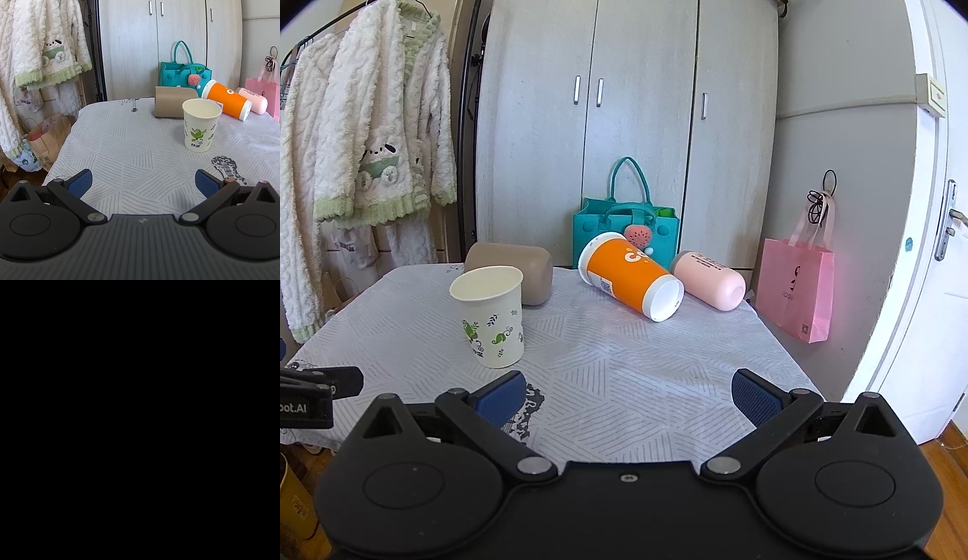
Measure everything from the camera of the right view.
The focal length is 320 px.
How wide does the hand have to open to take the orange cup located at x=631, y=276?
Approximately 6.8 cm
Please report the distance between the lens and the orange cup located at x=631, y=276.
Approximately 39.2 cm
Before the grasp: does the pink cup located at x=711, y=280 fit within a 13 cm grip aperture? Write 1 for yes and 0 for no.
1
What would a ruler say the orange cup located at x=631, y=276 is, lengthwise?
Approximately 15.1 cm
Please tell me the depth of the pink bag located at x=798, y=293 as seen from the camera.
Approximately 84.7 cm
